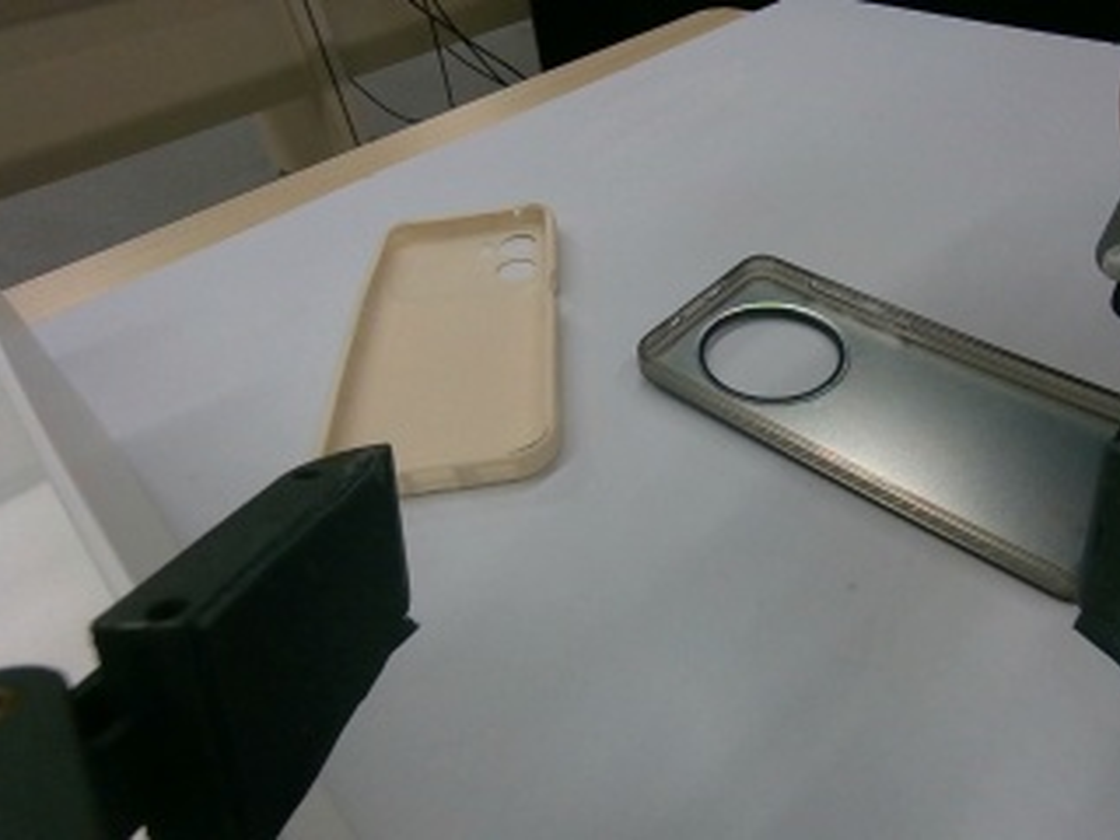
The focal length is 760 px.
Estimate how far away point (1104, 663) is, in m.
0.186
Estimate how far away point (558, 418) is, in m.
0.259
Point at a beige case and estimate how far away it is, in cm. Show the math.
Position in the image: (449, 390)
Endpoints: (346, 352), (556, 348)
Apparent span = √((556 − 346)² + (352 − 348)²) = 210 px
Real span ≈ 8.4 cm
Distance = focal length × real span ÷ apparent span = 760 × 8.4 ÷ 210 = 30.4 cm
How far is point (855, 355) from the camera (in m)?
0.283
